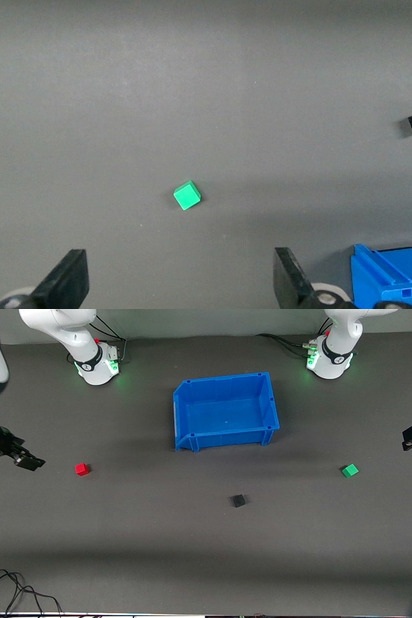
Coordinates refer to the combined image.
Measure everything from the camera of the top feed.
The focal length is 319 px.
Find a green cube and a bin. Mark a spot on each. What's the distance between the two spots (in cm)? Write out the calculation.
Green cube: pixel (187, 195), depth ≈ 56.9 cm
Bin: pixel (408, 276), depth ≈ 52.2 cm
Gap across the image ≈ 39.1 cm
Depth gap = 56.9 - 52.2 = 4.7 cm
Total distance = √(gap across the image² + depth gap²) = √(39.1² + 4.7²) = 39.4 cm
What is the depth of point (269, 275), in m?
0.62
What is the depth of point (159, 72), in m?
0.57
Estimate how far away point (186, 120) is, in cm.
58.3
